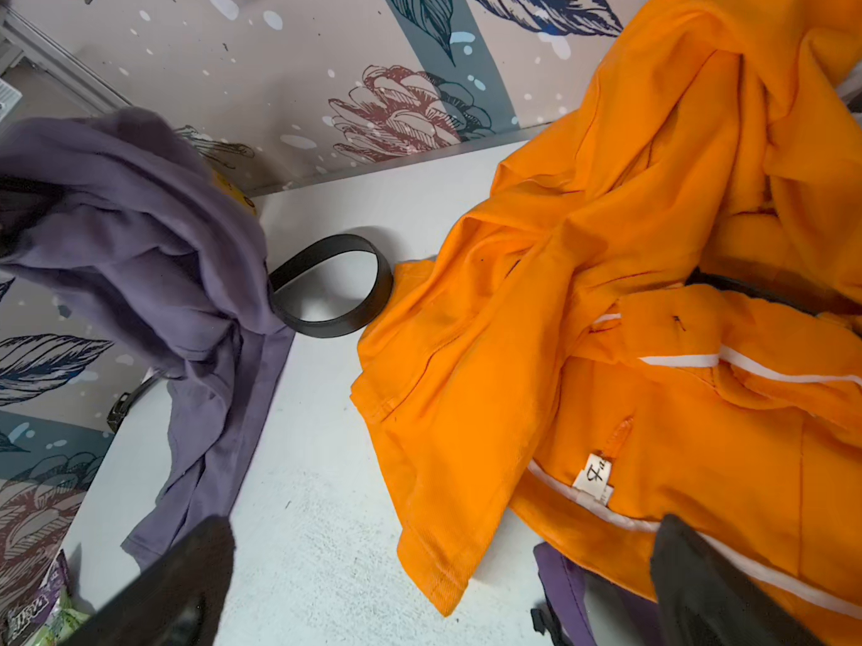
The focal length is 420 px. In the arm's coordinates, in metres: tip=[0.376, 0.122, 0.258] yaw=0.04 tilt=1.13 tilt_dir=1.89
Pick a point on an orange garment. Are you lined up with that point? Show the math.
Orange garment: pixel (541, 338)
Where the gripper would land, going straight down: (617, 577)
Gap right in the image ≈ -0.015 m
Gap up in the image ≈ 0.129 m
Image right, in the arm's axes = (cos(yaw), sin(yaw)) = (cos(0.04), sin(0.04)) = (0.999, 0.040)
Image up, in the arm's axes = (-sin(yaw), cos(yaw)) = (-0.040, 0.999)
Move = gap right × image right + gap up × image up = -0.015 × (0.999, 0.040) + 0.129 × (-0.040, 0.999) = (-0.020, 0.128) m
Goal = tip + move = (0.376, 0.122) + (-0.020, 0.128) = (0.356, 0.250) m
Distance to move = √((-0.020)² + 0.128²) = 0.130 m
Lined up (within 0.02 m)? 0.130 ≥ 0.02, so no
